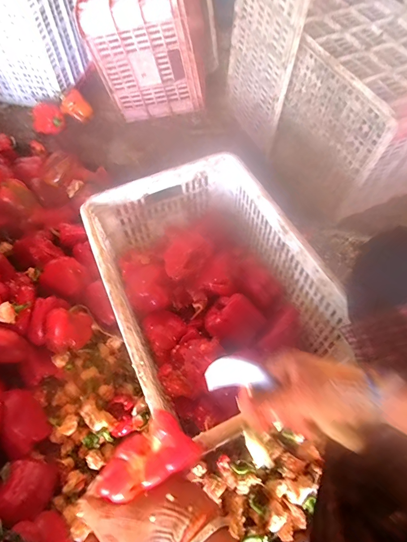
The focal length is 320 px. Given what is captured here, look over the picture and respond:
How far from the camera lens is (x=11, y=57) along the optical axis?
42.65 inches

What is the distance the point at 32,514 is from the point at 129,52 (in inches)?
45.03

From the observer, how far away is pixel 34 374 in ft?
2.387

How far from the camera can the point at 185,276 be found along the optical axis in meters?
0.701

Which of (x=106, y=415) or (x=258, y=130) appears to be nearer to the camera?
(x=106, y=415)

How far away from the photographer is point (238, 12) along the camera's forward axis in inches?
36.74

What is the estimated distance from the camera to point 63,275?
83.1cm

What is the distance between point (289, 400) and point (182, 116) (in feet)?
3.813

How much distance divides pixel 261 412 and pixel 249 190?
52.0 cm

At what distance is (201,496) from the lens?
0.334 m

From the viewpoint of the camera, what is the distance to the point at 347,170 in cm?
79.8

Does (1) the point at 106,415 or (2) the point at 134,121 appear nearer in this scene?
(1) the point at 106,415

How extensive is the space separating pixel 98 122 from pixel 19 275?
2.112 feet

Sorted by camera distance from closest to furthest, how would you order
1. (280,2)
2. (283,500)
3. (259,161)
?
1. (283,500)
2. (280,2)
3. (259,161)

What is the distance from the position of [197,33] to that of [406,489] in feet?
5.365

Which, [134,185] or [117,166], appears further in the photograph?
[117,166]

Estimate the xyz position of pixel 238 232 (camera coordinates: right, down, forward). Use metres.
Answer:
(0.091, -0.100, 0.849)

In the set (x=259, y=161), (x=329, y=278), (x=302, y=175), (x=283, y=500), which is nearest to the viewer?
(x=329, y=278)

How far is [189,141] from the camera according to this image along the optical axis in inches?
45.82

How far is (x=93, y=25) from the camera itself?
90.7 centimetres

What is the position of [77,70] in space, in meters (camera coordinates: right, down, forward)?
(-0.468, -0.742, 1.226)

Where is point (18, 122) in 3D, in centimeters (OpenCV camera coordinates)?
(-65.5, -52.5, 116.3)

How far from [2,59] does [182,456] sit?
1342mm
